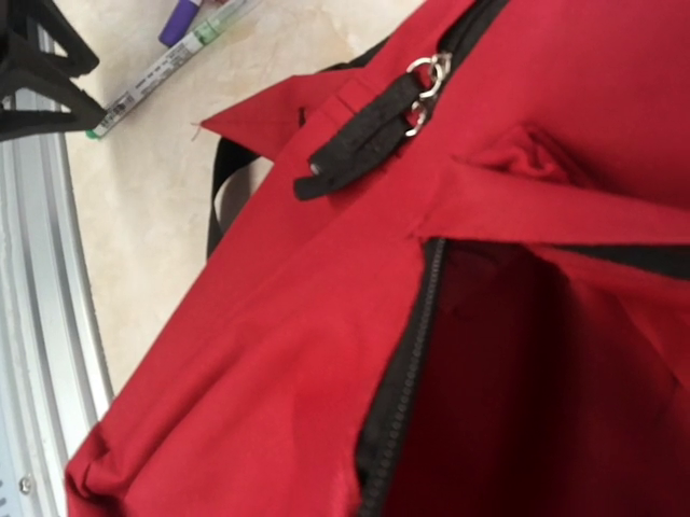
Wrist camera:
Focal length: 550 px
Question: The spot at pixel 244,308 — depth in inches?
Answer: 7.0

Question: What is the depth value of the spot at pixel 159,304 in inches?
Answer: 10.6

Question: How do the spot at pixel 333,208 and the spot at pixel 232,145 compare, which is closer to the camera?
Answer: spot at pixel 333,208

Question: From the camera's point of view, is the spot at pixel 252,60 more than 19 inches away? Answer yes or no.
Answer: no

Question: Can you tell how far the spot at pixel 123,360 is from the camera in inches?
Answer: 10.7

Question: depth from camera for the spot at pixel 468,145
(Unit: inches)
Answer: 5.4

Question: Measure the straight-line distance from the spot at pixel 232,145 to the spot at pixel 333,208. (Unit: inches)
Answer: 4.0

